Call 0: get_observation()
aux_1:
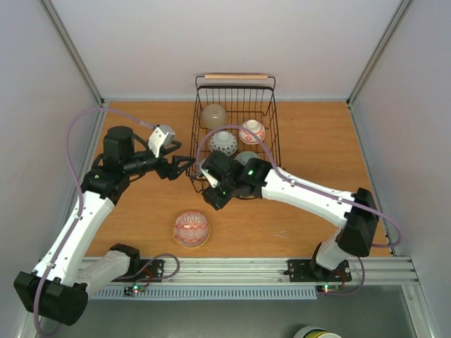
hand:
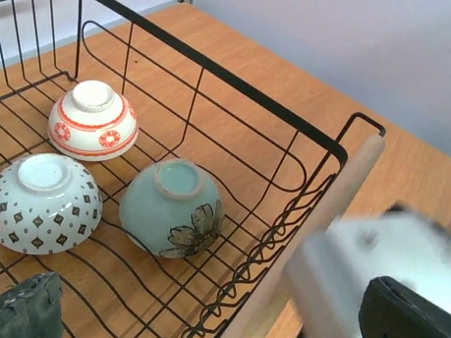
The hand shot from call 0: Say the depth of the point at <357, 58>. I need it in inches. 29.6 inches
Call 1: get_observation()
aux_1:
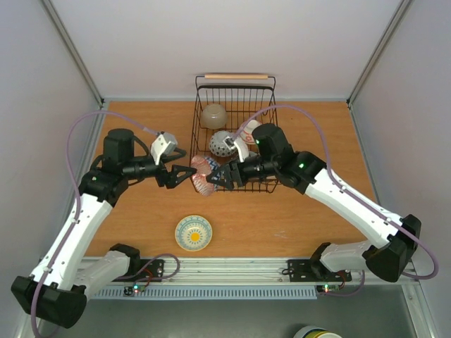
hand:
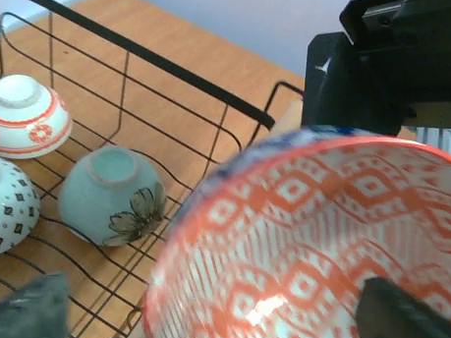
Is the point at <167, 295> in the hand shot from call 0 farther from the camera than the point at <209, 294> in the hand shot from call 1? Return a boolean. true
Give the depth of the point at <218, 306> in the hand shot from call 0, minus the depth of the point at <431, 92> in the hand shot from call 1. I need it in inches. 8.8 inches
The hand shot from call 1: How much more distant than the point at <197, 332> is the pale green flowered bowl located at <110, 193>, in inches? 9.5 inches
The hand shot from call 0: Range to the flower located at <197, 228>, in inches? 15.9 inches
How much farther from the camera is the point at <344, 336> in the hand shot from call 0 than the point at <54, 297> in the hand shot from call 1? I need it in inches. 1.3 inches
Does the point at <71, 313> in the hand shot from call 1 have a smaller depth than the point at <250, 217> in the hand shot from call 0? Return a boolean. true
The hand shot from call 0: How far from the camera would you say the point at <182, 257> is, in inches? 16.2 inches
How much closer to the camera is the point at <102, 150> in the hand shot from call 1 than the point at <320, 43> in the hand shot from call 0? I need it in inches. 14.7 inches
